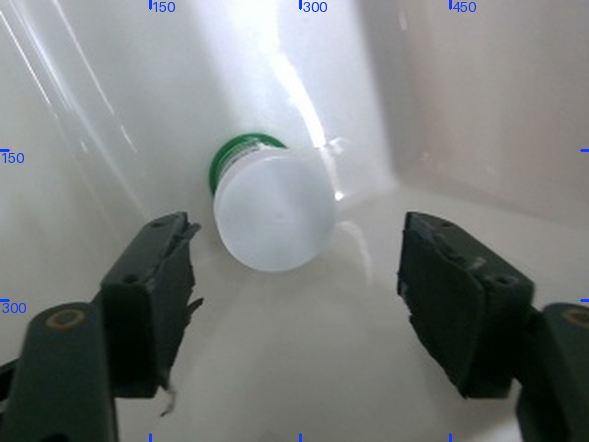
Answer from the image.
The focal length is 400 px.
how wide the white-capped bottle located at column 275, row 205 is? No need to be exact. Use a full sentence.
The width of the white-capped bottle located at column 275, row 205 is 0.04 m.

